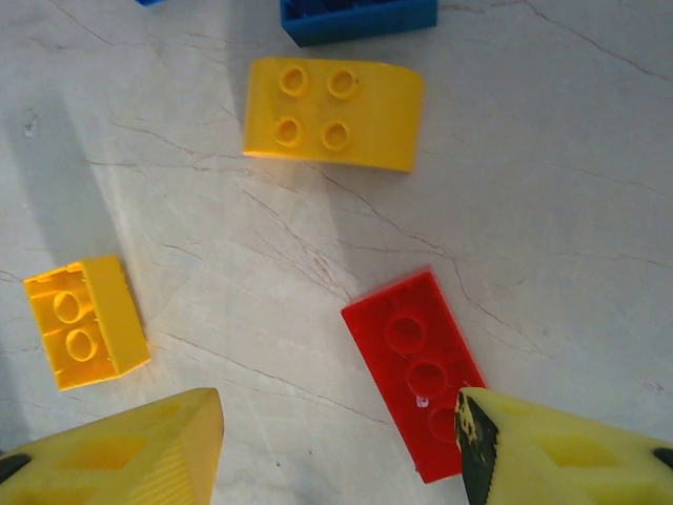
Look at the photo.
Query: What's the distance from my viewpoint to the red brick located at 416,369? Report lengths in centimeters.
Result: 13.2
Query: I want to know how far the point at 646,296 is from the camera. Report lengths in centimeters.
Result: 13.4
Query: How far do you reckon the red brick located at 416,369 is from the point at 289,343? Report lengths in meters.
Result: 0.055
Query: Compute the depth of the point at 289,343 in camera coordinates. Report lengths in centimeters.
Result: 16.5
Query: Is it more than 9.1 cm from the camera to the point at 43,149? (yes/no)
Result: yes
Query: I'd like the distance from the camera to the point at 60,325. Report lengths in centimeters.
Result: 16.7
